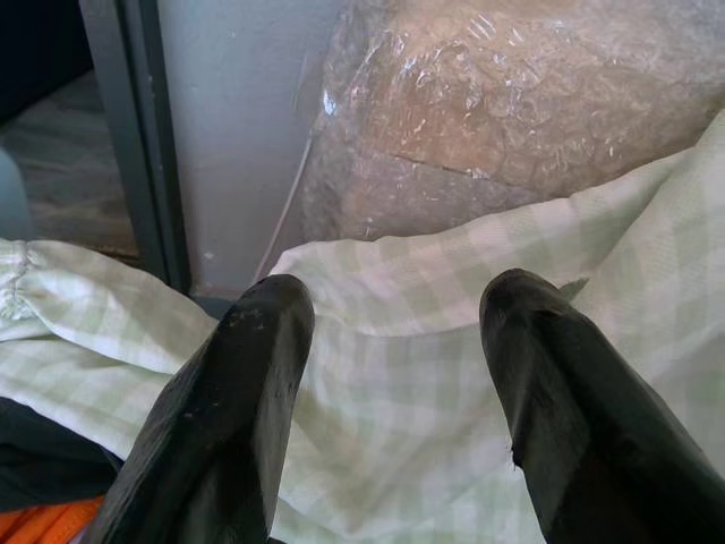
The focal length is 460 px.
How far from the camera would you say the spot at (532, 98) is? (in cm) Format: JSON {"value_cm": 14.8}
How far from the camera would you say the spot at (314, 177) is? (in cm) Format: JSON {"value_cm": 20.8}
How far from the camera would you say the spot at (281, 316) is? (in cm) Format: JSON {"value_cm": 7.9}
